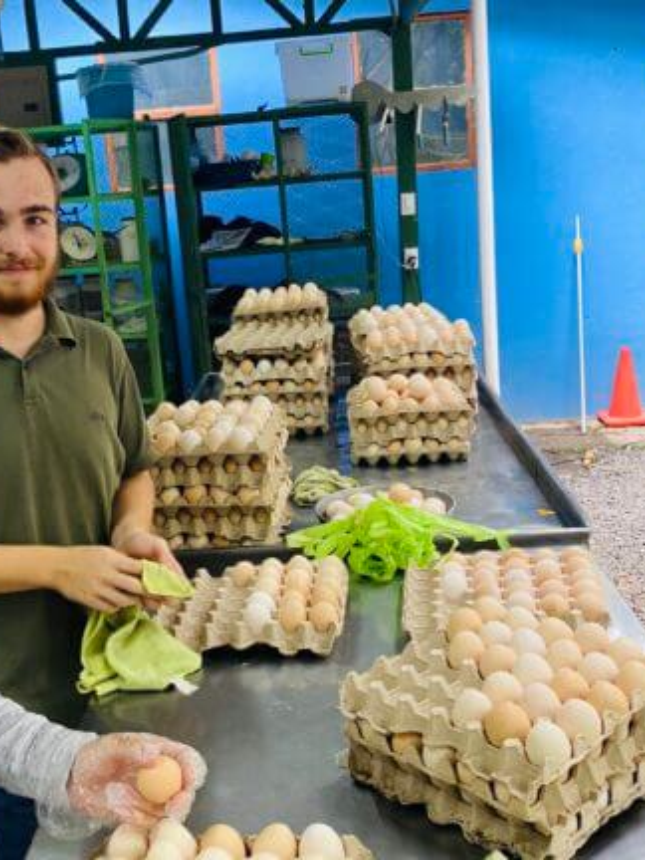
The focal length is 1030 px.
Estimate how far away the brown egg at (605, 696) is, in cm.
195.1
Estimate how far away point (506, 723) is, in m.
1.87
